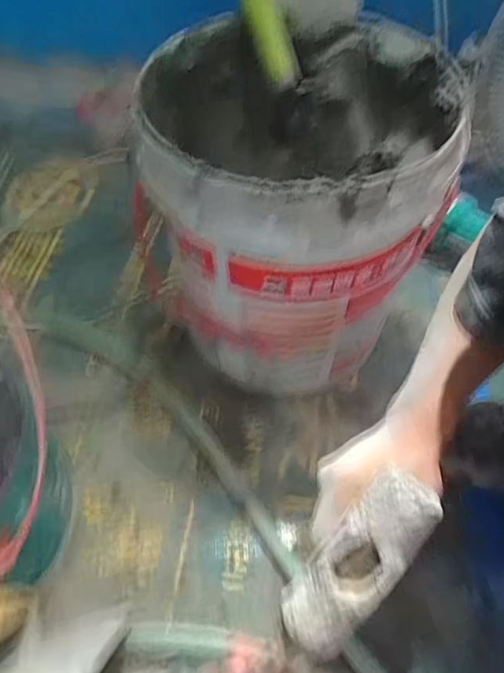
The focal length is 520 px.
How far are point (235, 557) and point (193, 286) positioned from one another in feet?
0.99

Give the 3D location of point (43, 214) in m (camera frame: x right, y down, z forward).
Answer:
(-0.361, -0.211, 0.909)

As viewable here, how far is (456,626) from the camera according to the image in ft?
1.73

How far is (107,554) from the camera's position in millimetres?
564

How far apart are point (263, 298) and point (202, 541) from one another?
0.924 ft

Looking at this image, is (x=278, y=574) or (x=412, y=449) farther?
(x=278, y=574)

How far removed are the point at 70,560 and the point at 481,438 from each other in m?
0.48

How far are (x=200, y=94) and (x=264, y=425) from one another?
0.40 meters

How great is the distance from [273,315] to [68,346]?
1.098 feet

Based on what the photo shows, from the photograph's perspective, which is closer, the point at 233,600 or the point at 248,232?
the point at 248,232

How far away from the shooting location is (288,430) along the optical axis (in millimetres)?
661

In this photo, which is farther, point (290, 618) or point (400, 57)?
point (400, 57)

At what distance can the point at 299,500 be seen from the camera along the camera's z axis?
604 mm

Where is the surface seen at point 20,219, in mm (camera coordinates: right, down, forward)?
(-413, -208, 933)

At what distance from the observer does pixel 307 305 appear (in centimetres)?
52.8

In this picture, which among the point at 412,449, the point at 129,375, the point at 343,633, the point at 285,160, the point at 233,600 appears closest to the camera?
the point at 343,633

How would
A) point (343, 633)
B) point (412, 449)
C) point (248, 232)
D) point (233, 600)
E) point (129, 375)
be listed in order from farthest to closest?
1. point (129, 375)
2. point (233, 600)
3. point (248, 232)
4. point (412, 449)
5. point (343, 633)

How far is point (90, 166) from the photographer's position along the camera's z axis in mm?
956

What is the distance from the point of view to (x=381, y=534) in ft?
0.86

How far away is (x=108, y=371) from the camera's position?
694 millimetres

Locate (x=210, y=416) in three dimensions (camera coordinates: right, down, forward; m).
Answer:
(-0.054, 0.104, 0.674)

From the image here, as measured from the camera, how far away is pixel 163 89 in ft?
1.76

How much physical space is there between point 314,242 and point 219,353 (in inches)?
9.25
